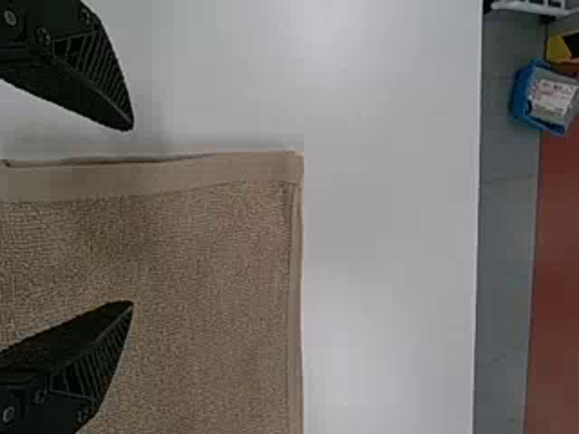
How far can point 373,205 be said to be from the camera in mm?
285

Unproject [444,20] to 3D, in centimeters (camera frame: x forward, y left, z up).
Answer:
(29.2, -11.5, 14.7)

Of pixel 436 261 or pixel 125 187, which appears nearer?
pixel 125 187

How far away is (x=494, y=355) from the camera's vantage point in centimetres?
178.9

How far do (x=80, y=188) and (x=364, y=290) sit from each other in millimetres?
200

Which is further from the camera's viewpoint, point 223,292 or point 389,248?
point 389,248

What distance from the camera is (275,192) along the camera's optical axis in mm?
239

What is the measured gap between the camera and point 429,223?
0.313 meters

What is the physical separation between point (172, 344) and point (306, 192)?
0.123 metres

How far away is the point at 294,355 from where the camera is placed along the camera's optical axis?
10.31 inches

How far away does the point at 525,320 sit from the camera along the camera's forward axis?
1874 mm

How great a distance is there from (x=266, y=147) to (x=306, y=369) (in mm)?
157

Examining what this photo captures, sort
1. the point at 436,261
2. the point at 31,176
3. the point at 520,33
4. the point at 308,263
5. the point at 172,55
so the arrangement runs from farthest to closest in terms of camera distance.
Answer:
the point at 520,33 → the point at 436,261 → the point at 308,263 → the point at 172,55 → the point at 31,176

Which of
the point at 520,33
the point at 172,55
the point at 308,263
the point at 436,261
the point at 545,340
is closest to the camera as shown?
the point at 172,55

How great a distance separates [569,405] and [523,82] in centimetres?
178.8

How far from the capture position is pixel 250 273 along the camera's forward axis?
239 millimetres

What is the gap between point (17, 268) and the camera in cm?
17.6

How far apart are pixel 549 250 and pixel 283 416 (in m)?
2.070

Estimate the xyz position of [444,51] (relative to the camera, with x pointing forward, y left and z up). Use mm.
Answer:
(296, -117, 125)

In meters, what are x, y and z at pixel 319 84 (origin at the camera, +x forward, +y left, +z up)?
(0.251, -0.019, 0.085)

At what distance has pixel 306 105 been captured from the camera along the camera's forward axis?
0.249 meters

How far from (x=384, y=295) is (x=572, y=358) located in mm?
2440

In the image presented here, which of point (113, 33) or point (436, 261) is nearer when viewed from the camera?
point (113, 33)
